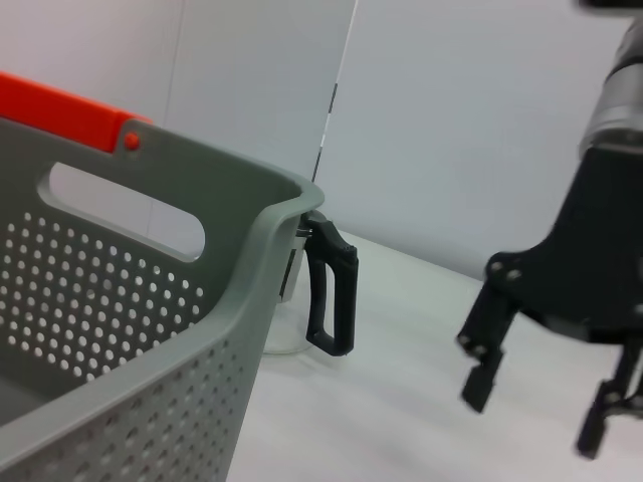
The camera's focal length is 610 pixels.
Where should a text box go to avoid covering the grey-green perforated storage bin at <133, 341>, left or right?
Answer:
right
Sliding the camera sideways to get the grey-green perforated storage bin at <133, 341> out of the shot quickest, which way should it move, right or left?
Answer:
right
